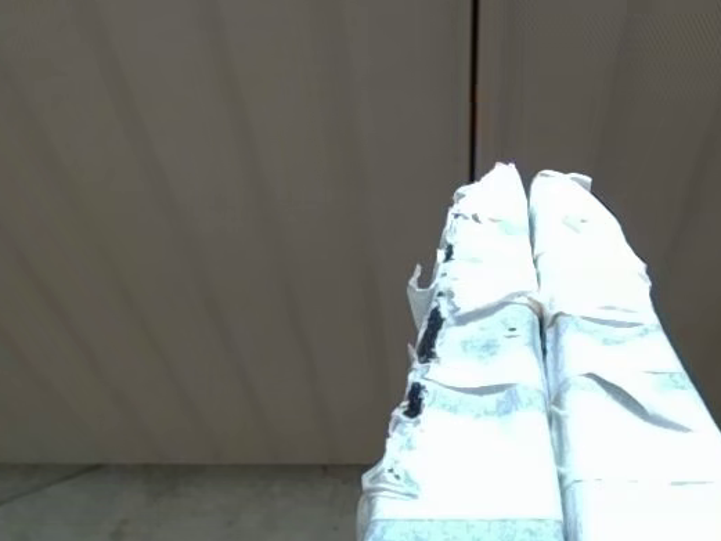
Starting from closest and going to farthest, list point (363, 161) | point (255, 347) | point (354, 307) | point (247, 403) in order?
point (363, 161) → point (354, 307) → point (255, 347) → point (247, 403)

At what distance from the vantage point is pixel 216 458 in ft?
2.406

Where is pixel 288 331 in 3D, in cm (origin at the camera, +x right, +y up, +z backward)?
(-4.1, -3.7, -54.7)

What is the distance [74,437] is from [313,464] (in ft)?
0.656

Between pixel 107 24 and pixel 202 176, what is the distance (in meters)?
0.092

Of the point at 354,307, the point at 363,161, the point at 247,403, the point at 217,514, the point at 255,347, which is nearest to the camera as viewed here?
the point at 363,161

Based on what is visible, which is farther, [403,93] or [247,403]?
[247,403]

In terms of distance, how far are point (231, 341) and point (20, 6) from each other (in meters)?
0.259

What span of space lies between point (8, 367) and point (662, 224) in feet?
1.395

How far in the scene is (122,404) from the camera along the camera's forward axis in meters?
0.650

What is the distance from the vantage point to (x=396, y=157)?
40.6 centimetres

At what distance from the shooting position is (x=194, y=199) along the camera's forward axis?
442mm

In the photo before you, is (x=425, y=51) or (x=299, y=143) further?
(x=299, y=143)

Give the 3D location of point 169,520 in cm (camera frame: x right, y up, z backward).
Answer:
(-15.8, -21.1, -77.6)

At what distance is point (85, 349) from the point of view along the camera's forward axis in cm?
58.2

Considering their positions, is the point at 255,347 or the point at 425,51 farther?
the point at 255,347

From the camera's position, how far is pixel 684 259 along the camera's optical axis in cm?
46.1

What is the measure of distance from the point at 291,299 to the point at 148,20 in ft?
0.668

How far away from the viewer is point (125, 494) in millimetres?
792

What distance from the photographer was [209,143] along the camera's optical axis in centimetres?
40.6

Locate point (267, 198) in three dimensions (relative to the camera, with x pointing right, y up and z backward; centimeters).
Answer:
(-4.3, 3.4, -43.8)

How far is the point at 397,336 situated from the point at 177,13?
26.1cm

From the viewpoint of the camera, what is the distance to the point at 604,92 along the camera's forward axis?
36.3 centimetres
